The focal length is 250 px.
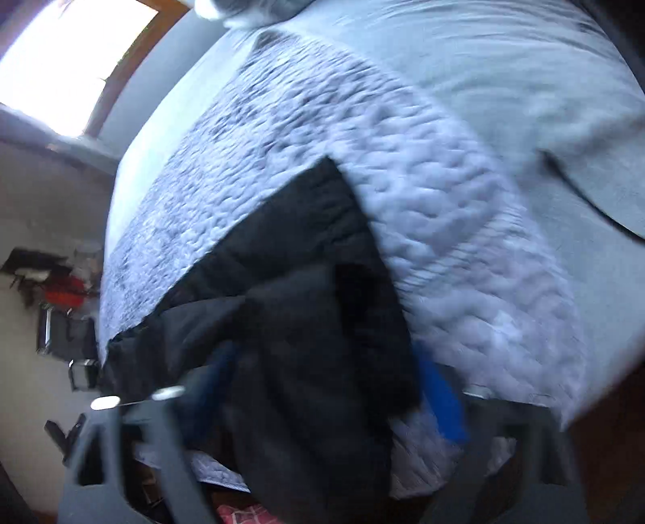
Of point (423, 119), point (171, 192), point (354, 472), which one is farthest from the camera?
point (171, 192)

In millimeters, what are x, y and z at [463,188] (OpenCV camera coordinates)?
(100, -59, 147)

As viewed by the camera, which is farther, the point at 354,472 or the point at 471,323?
the point at 471,323

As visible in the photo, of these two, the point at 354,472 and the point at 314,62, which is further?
the point at 314,62

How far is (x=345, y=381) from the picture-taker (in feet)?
0.43

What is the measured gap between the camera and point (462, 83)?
0.514ft

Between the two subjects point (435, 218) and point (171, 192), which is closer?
point (435, 218)

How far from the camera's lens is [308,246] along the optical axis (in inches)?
7.35

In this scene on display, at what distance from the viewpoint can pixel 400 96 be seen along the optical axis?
7.39 inches

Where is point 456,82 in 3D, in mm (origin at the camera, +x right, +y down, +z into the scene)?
(131, -186, 160)

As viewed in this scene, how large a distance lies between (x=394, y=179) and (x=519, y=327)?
0.14 metres

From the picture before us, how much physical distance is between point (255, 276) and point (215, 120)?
439 mm

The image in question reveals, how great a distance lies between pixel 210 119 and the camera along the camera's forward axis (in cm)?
45.4

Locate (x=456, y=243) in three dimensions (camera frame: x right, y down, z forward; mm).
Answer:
(89, -20, 147)

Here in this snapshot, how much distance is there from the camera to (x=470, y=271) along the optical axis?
0.14m

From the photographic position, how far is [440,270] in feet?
0.50

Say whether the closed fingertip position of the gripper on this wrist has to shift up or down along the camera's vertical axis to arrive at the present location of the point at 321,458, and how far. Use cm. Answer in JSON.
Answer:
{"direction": "down", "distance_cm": 7.4}

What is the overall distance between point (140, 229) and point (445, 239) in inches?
29.27

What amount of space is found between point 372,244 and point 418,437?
0.464 ft

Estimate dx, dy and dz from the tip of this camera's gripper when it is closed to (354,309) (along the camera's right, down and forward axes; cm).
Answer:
(1.9, -1.4, 2.1)

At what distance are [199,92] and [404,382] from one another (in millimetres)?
967

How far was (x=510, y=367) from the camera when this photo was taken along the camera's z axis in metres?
0.12

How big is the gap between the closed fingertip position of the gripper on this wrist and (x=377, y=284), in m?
0.05

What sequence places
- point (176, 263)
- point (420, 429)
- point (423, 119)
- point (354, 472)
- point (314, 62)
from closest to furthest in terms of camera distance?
point (354, 472) < point (420, 429) < point (423, 119) < point (314, 62) < point (176, 263)

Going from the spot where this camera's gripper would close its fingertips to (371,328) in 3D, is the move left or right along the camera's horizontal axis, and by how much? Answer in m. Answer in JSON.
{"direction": "right", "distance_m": 0.029}

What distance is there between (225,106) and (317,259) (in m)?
0.49

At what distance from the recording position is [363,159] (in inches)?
7.64
